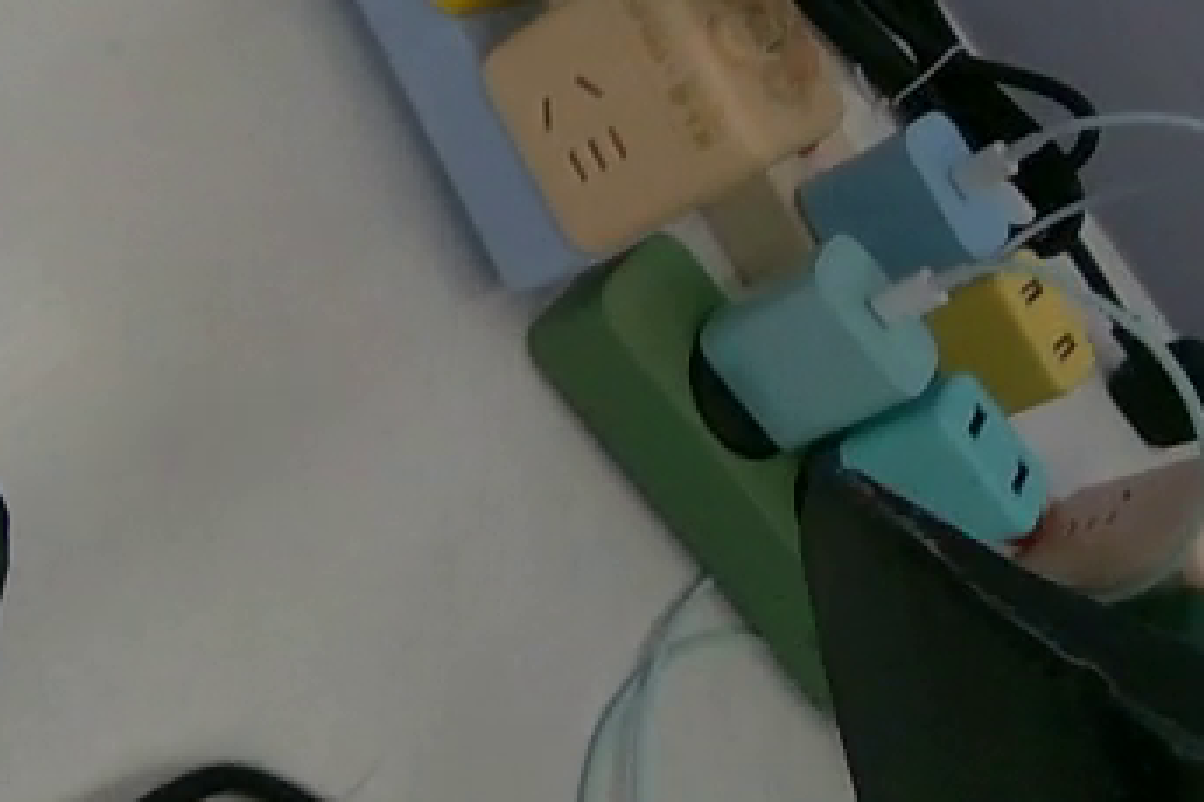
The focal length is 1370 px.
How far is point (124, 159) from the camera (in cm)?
32.1
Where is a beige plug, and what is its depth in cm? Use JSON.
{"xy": [673, 75], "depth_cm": 29.8}
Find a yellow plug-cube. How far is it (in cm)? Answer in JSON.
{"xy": [1006, 327], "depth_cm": 37.4}
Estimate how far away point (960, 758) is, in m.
0.105
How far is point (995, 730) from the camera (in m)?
0.099
